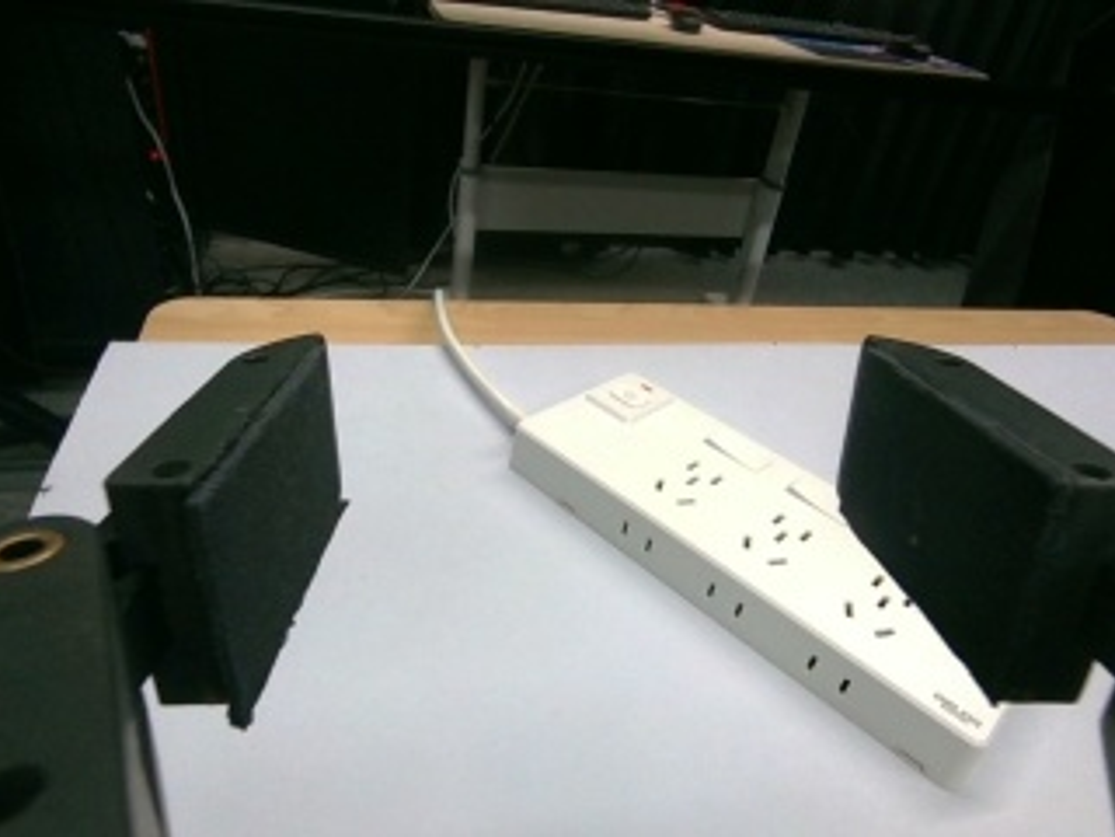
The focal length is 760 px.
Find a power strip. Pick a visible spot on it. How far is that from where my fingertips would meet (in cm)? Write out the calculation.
Where the fingertips would meet: pixel (573, 386), depth ≈ 10.8 cm
Power strip: pixel (716, 514), depth ≈ 31.5 cm
Forward = object depth − fingertip depth = 31.5 − 10.8 = 20.7 cm
Right of the fingertips ≈ 6.8 cm
Down from the fingertips ≈ 4.4 cm
Straight-line distance = √(forward² + right² + down²) = √(20.7² + 6.8² + 4.4²) = 22.2 cm
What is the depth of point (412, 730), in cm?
24.1
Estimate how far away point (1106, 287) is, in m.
1.034
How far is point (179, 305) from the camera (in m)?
0.501
